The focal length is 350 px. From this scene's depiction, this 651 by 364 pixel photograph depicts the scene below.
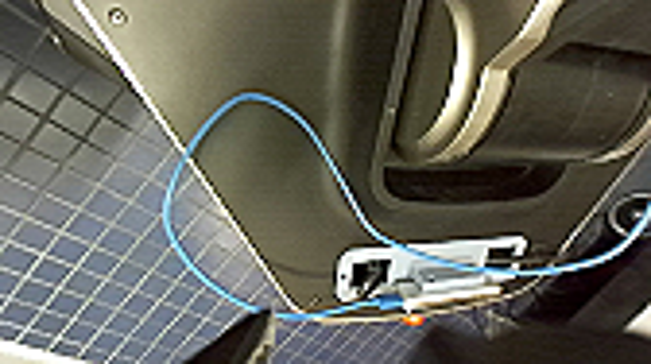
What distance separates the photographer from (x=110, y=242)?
1.953 ft

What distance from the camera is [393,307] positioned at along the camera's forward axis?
338 millimetres

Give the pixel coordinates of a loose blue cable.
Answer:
(187, 152)

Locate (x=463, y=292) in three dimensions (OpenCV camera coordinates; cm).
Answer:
(13.9, 9.8, 33.6)

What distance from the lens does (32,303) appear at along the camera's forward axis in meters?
0.60

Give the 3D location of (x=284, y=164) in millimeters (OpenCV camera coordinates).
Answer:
(-27, -21, 269)

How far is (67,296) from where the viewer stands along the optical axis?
615 mm

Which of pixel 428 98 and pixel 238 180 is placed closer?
pixel 428 98

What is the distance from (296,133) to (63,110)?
41.9 cm

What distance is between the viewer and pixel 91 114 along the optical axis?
19.74 inches

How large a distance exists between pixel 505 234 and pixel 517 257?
3.8 cm

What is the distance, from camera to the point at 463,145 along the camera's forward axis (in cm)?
21.7

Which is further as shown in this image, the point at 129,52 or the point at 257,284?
the point at 257,284

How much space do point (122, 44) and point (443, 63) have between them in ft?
0.65

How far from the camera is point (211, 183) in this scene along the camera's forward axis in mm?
256

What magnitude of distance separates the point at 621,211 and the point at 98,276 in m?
1.33

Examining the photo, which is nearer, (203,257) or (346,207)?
(346,207)

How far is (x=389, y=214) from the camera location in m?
0.32
